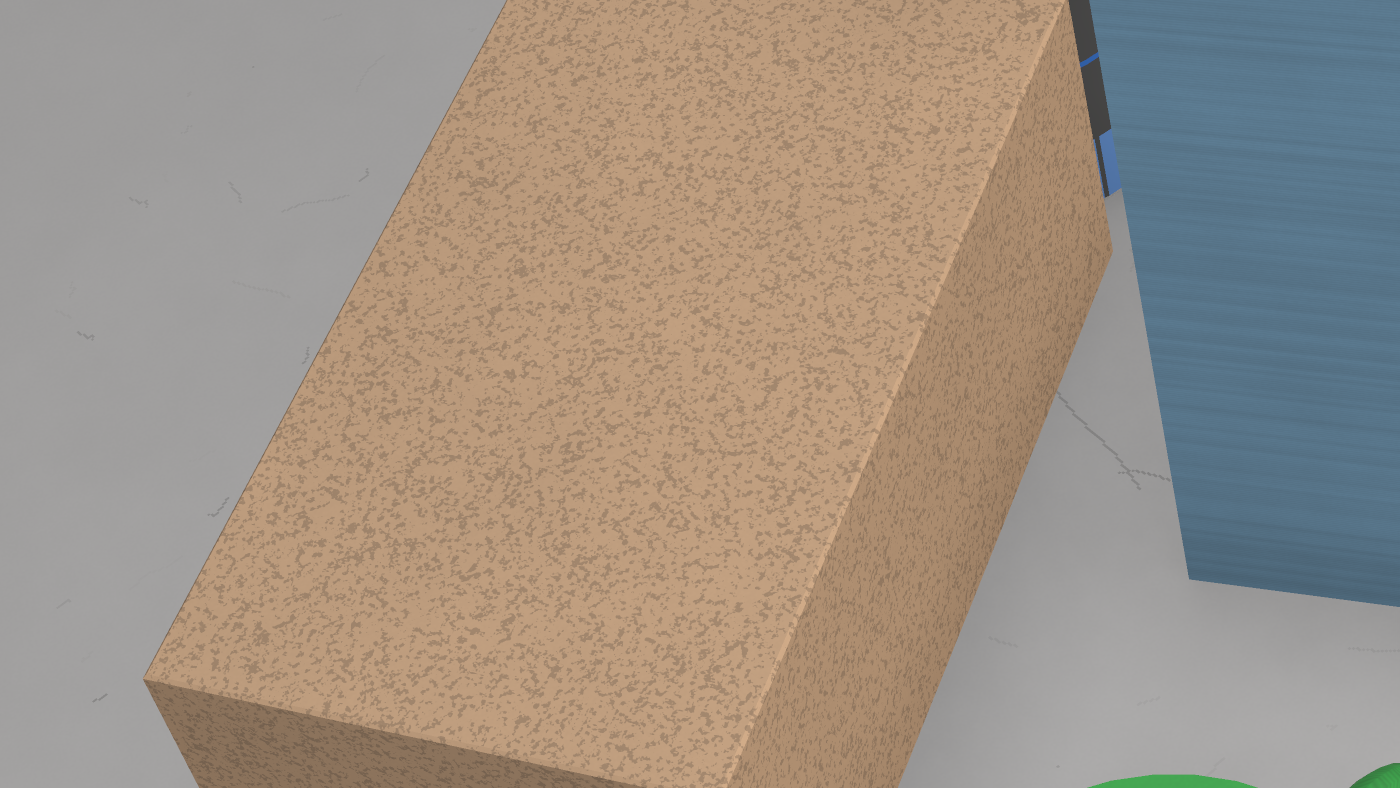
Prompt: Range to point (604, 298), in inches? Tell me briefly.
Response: The estimated depth of point (604, 298) from the camera is 34.3 in.

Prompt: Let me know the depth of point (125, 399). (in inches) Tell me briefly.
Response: Point (125, 399) is at a depth of 39.5 in.

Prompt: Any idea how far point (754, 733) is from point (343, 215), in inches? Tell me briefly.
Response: The distance of point (754, 733) from point (343, 215) is about 11.0 in.

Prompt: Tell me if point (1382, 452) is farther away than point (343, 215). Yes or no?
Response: no

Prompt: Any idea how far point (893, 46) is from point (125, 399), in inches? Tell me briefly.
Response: The straight-line distance between point (893, 46) and point (125, 399) is 8.9 in.

